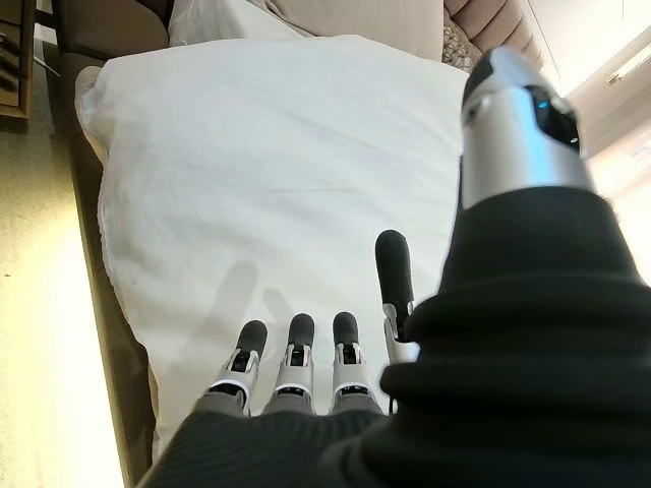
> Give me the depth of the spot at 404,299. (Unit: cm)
roughly 11.2 cm
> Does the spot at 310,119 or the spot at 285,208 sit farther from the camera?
the spot at 310,119
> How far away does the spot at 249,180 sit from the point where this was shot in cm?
roughly 25.6 cm
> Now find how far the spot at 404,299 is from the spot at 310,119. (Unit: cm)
roughly 24.4 cm
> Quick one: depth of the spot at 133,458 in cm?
roughly 28.1 cm
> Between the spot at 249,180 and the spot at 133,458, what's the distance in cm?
roughly 26.7 cm
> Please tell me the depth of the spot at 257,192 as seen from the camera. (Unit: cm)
roughly 25.3 cm
